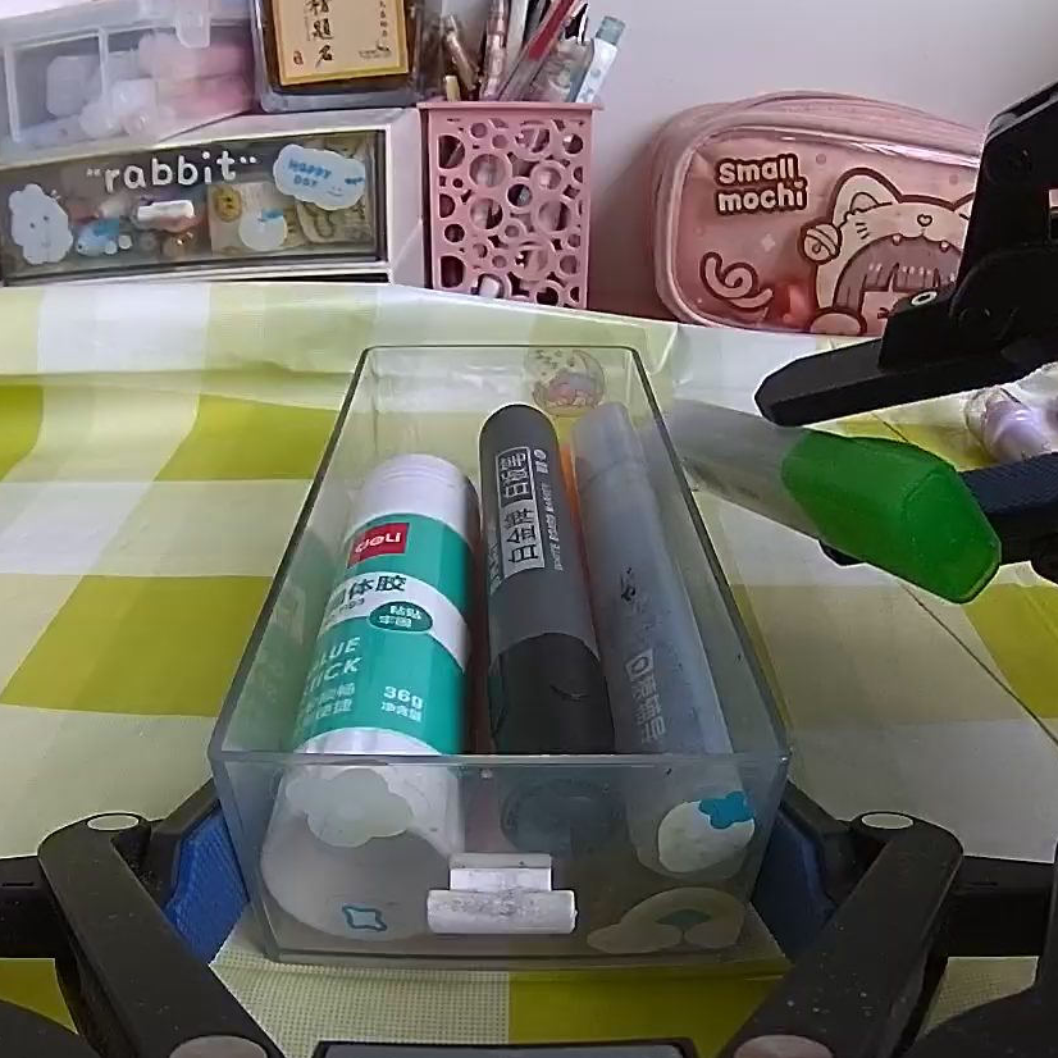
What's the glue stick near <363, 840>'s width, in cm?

Around 2.6cm

